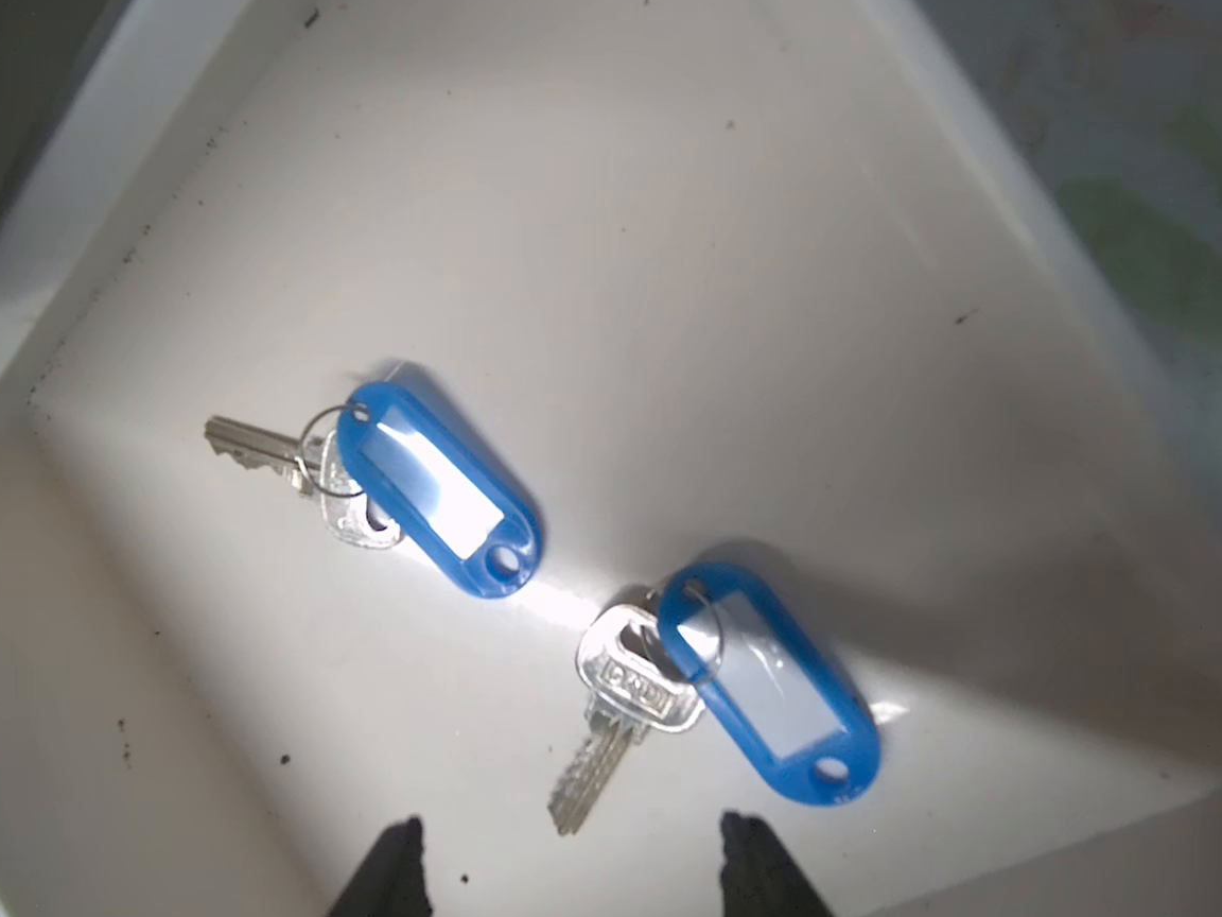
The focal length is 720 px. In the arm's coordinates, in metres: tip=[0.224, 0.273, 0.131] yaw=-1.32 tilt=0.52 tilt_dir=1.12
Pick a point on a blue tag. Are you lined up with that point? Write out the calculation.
Blue tag: pixel (421, 474)
Going straight down, the gripper lands at: (655, 692)
Error right in the picture ≈ -0.045 m
Error up in the picture ≈ 0.038 m
Picture right, in the arm's axes = (cos(yaw), sin(yaw)) = (cos(-1.32), sin(-1.32)) = (0.248, -0.969)
Picture up, in the arm's axes = (-sin(yaw), cos(yaw)) = (0.969, 0.248)
Move = error right * picture right + error up * picture up = -0.045 * (0.248, -0.969) + 0.038 * (0.969, 0.248) = (0.026, 0.053) m
Target = tip + move = (0.224, 0.273) + (0.026, 0.053) = (0.250, 0.326) m
Length of the move = sqrt(0.026^2 + 0.053^2) = 0.059 m
Lined up (within 0.02 m)? 0.059 >= 0.02, so no
